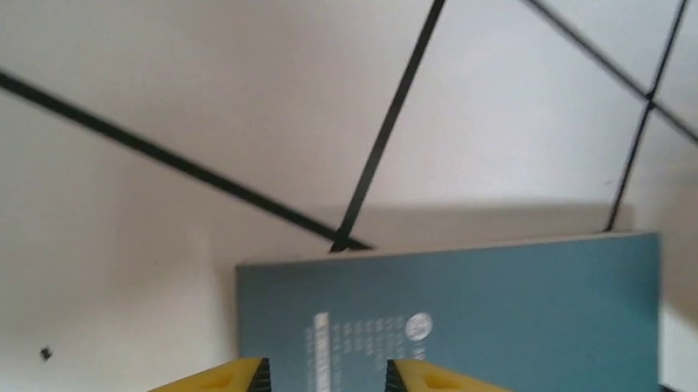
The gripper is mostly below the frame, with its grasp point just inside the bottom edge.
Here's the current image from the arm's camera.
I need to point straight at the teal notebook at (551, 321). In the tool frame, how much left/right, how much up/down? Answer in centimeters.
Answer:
6.9 cm right / 2.0 cm down
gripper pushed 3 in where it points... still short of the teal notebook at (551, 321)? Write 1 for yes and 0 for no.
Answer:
0
